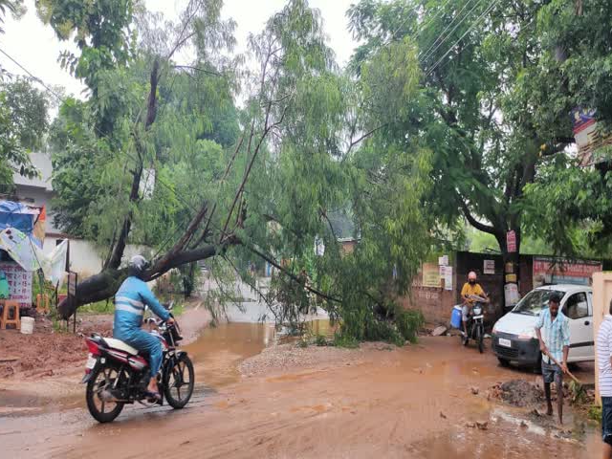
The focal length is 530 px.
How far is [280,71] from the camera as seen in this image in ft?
35.0

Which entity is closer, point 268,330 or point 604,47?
point 604,47

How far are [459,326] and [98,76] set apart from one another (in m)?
10.7

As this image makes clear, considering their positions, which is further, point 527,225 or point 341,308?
point 527,225

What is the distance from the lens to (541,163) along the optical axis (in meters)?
15.3

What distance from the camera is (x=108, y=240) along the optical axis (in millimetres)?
11812

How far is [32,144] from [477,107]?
16.4 metres

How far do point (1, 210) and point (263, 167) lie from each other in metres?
6.63

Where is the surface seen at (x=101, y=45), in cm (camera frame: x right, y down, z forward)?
(-538, -485, 1381)

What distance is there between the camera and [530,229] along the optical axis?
15344 mm

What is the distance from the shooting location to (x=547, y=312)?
7.04 m

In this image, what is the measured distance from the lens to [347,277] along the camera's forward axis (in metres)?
11.8

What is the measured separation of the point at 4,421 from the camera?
6062 mm

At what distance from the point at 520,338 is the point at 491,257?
6.99 m

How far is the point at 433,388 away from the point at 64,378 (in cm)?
600

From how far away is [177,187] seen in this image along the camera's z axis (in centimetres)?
1140

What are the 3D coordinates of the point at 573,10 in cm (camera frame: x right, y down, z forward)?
(465, -380, 915)

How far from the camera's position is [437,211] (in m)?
15.2

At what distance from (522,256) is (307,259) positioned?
843 cm

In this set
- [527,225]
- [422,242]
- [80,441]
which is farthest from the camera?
[527,225]

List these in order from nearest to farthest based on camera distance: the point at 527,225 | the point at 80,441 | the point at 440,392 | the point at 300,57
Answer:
the point at 80,441, the point at 440,392, the point at 300,57, the point at 527,225

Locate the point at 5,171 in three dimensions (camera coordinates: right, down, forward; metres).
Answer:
(-7.88, -1.52, 13.72)

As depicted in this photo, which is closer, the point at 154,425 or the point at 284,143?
the point at 154,425
